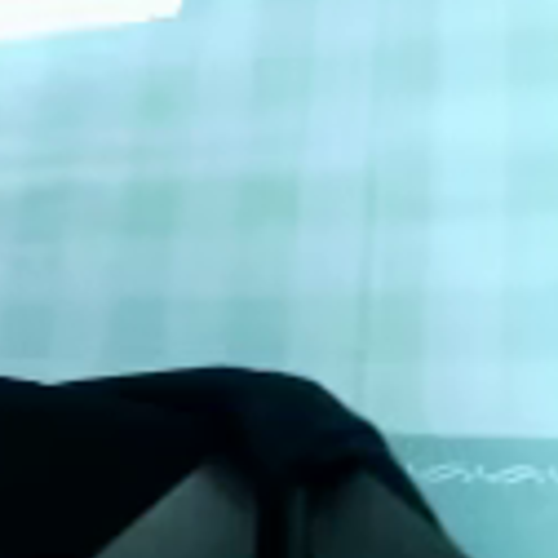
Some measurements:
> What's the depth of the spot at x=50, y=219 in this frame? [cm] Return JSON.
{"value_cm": 65.8}
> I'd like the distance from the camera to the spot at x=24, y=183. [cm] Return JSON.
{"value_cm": 67.4}
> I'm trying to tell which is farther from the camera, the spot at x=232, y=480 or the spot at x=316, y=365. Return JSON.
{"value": "spot at x=316, y=365"}
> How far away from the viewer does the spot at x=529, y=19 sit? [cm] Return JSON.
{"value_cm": 57.9}
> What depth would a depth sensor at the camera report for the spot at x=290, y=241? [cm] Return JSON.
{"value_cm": 59.3}
